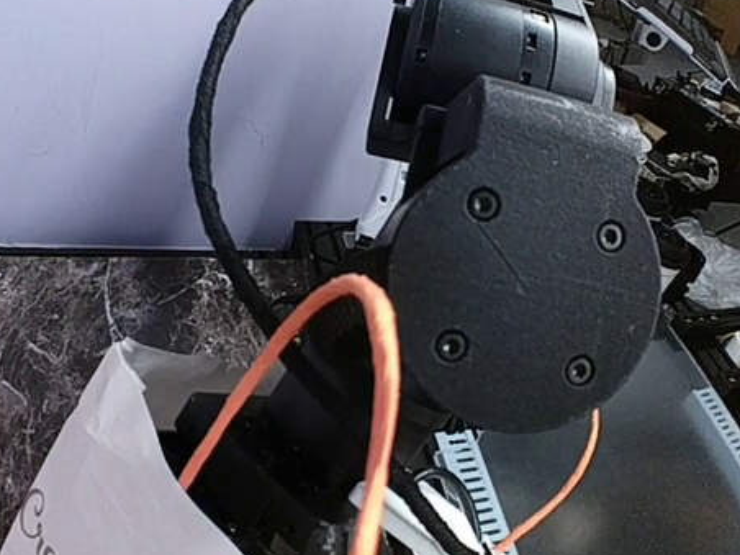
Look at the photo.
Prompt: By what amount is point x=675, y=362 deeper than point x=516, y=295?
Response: 57 cm.

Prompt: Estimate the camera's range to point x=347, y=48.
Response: 60 cm.

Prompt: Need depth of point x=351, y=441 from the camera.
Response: 17 cm.

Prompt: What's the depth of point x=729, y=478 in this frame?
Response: 53 cm.

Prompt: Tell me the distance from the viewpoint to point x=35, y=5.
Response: 47 cm.

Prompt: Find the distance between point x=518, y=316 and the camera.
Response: 10 cm.

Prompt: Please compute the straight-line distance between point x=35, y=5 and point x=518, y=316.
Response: 60 cm.

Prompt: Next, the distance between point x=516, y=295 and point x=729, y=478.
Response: 62 cm.

